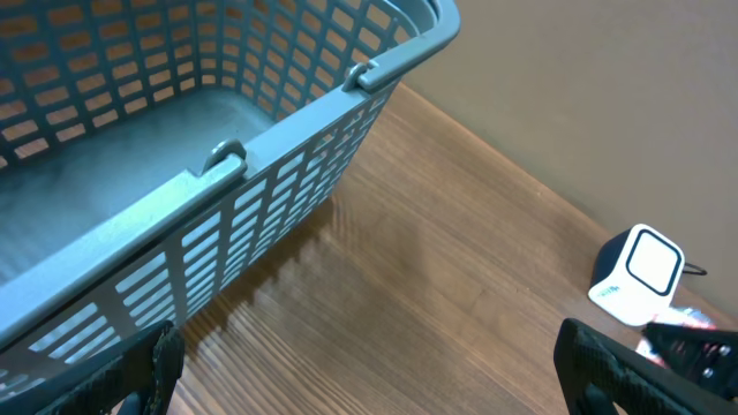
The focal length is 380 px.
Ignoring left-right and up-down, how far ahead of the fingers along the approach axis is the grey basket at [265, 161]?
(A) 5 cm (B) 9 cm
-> B
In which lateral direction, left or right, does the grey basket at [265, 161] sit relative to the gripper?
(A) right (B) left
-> B
